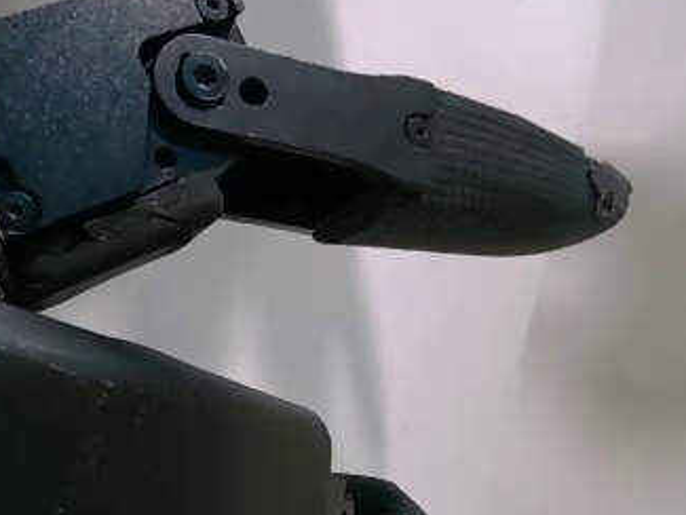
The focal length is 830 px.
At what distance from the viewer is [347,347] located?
17.17 inches

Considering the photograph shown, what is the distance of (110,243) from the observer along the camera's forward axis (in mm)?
82

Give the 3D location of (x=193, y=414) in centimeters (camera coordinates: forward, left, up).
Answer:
(7.7, 1.4, -1.4)

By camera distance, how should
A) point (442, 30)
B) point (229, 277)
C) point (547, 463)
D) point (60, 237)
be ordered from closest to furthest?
point (60, 237) < point (229, 277) < point (442, 30) < point (547, 463)

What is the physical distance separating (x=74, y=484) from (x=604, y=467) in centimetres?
78.8

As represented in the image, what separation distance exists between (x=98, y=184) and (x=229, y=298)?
26.4cm

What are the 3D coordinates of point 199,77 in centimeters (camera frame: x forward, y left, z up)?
(8.6, 1.5, 1.9)

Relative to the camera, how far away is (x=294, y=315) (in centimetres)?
38.8

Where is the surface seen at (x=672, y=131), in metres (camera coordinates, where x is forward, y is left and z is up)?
(0.885, -0.338, 0.131)

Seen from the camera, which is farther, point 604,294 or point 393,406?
point 604,294

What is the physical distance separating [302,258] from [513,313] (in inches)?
12.97

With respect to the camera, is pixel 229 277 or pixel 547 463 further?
pixel 547 463

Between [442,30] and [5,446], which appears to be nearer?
[5,446]

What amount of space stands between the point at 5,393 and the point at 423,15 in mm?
427

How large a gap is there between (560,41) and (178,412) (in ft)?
2.14

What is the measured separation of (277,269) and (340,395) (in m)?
0.10

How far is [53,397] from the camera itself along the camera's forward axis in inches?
2.52

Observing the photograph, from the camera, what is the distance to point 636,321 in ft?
2.71

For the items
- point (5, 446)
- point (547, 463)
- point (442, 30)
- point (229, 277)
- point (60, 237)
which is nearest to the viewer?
point (5, 446)

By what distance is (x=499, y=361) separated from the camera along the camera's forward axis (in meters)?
0.66

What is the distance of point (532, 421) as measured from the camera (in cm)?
82.2

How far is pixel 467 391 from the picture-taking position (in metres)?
0.60

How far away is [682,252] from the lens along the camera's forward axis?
2.750 ft
